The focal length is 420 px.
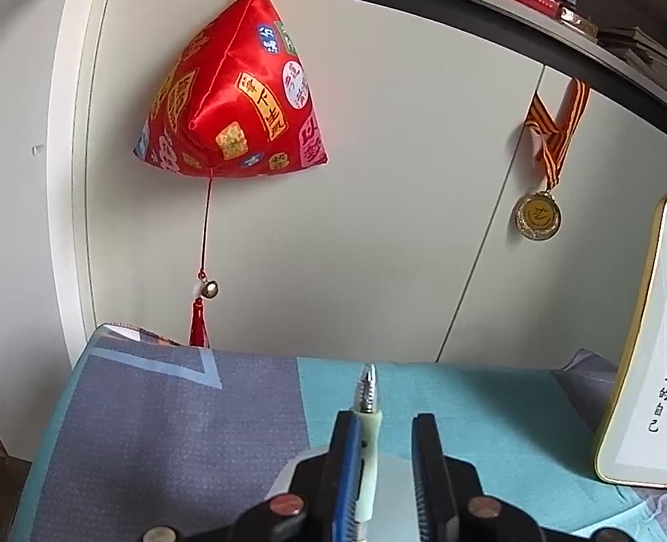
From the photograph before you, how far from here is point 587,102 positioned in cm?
44.7

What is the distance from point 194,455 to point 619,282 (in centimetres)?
67.5

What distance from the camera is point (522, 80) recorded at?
0.43 meters

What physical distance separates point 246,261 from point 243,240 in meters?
0.03

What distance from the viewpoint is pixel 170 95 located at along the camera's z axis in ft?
1.02

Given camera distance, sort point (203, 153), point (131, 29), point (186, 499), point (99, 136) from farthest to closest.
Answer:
point (99, 136)
point (131, 29)
point (203, 153)
point (186, 499)

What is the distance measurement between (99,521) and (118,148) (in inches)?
15.73

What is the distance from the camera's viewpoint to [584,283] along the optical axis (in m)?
0.58

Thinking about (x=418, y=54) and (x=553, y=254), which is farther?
(x=553, y=254)

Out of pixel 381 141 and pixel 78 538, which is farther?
pixel 381 141

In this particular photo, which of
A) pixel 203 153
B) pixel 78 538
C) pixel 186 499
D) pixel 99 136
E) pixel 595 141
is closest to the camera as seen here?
pixel 78 538

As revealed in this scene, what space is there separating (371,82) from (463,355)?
1.388 feet

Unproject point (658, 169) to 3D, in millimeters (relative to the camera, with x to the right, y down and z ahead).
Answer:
(495, -179, 494)

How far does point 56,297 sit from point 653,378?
62.4 cm

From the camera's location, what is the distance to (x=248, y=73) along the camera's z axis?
11.97 inches

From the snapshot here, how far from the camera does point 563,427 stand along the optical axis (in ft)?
0.98

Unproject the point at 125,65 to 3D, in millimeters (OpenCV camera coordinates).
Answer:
(-239, -234, 387)

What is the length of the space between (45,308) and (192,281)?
206 mm

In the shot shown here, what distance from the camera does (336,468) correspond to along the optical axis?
84 millimetres

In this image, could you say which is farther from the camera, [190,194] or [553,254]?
[553,254]

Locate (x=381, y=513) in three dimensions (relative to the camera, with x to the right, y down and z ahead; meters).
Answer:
(0.014, 0.082, 0.125)

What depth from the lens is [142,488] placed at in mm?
193

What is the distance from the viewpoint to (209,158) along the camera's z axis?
0.33m
